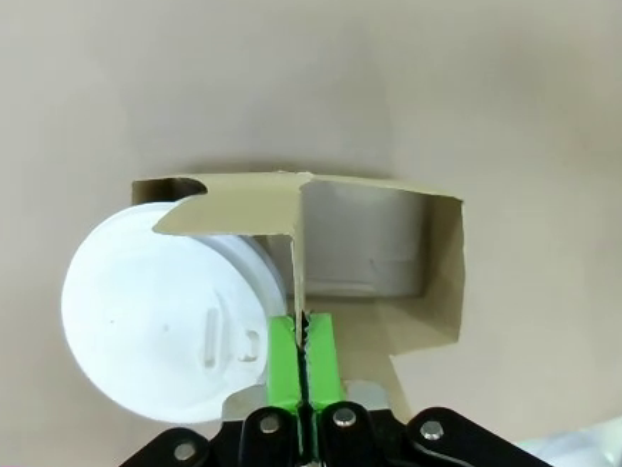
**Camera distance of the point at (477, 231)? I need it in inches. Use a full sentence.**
The depth at the point at (477, 231) is 16.8in.

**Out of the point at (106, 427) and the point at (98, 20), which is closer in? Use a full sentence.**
In the depth comparison of the point at (106, 427) and the point at (98, 20), the closer one is the point at (98, 20).

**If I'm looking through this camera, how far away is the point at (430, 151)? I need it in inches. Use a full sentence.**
Relative to the camera, the point at (430, 151) sits at a depth of 16.2in.

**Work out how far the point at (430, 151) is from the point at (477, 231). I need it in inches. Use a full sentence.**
The Euclidean distance from the point at (430, 151) to the point at (477, 231) measures 3.2in.

